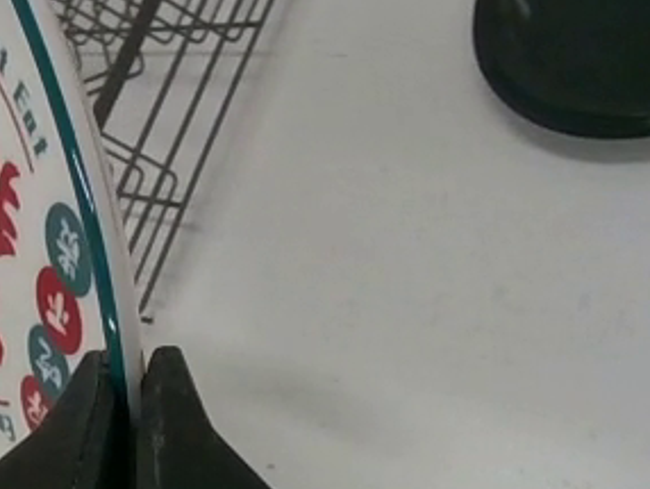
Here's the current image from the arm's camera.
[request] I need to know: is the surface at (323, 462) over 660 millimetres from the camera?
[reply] no
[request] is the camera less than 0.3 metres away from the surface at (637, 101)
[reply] no
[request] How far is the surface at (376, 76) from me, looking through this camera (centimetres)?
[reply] 46.3 centimetres
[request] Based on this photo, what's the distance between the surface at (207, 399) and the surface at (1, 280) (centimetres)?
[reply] 26.4 centimetres
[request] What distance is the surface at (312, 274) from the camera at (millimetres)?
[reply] 435 millimetres
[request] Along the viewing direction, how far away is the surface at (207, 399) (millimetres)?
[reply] 440 millimetres
